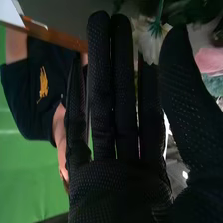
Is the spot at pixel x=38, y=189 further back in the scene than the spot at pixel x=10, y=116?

Yes.

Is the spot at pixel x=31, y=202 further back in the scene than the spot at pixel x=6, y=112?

Yes.

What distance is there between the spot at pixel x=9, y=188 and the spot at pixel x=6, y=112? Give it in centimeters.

41.3 cm.

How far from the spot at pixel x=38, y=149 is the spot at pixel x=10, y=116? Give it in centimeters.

29.7 cm.

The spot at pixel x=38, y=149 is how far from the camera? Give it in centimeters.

117.2 cm.

